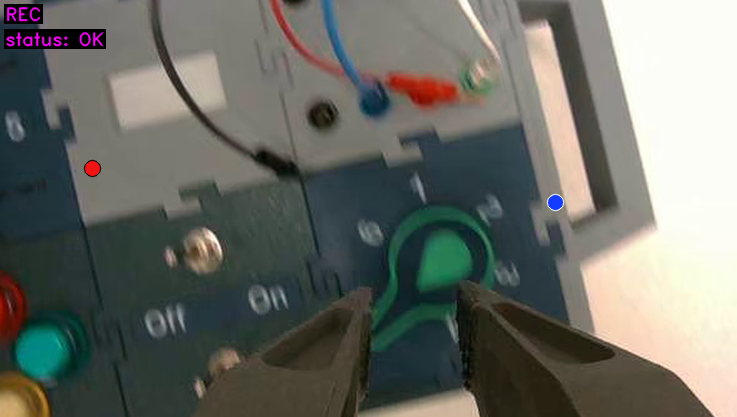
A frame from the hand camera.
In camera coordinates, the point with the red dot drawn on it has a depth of 24.2 cm.
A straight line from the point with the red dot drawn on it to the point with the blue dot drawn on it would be 20.6 cm long.
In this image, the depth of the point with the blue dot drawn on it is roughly 23.1 cm.
